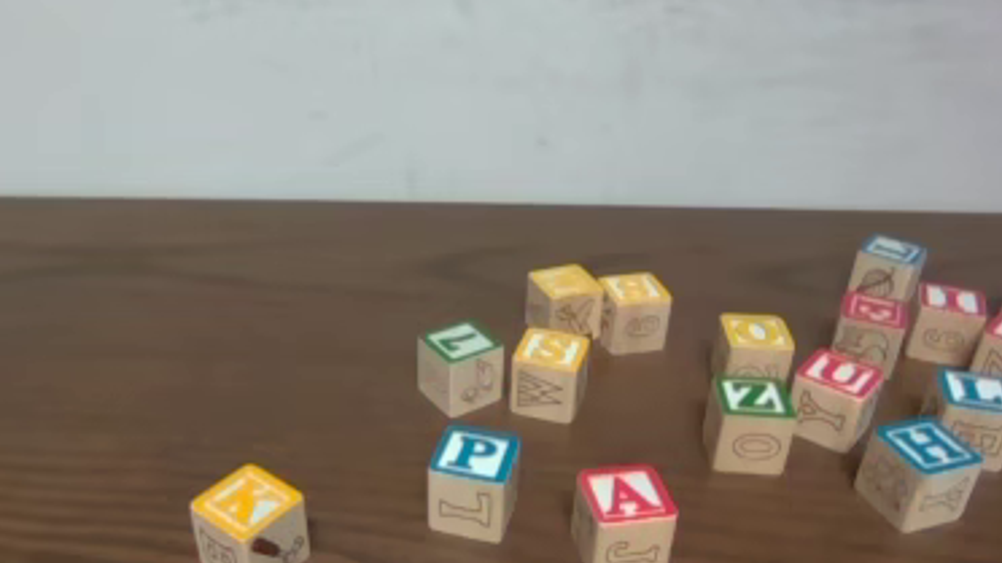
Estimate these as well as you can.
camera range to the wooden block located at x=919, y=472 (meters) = 0.327
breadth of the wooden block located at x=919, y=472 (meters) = 0.045
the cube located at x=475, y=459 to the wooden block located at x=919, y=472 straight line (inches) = 6.6
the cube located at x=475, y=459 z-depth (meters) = 0.333
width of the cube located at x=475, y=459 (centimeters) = 3.2
